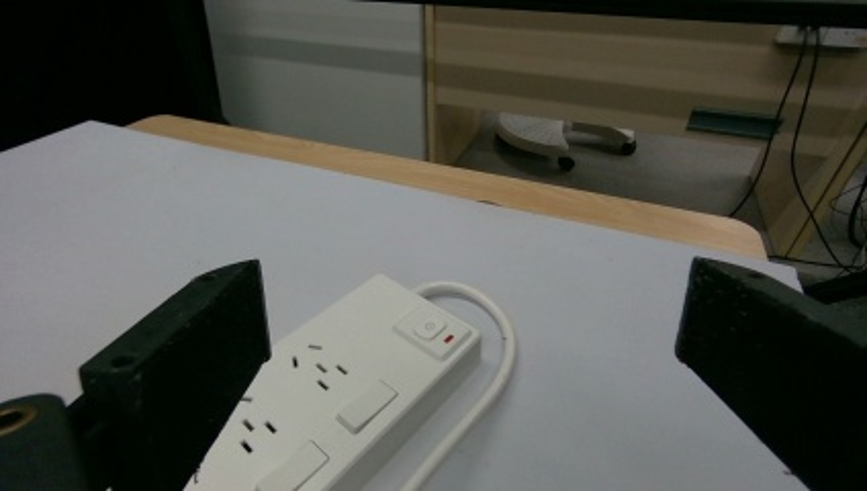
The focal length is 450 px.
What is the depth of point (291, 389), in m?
0.223
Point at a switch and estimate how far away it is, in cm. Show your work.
Location: (358, 412)
Edges: (345, 427), (386, 385)
Apparent span = √((386 − 345)² + (427 − 385)²) = 59 px
Actual span ≈ 2.8 cm
Depth = focal length × actual span / apparent span = 450 × 2.8 / 59 = 21.4 cm
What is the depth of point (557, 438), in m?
0.226
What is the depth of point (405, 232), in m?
0.377
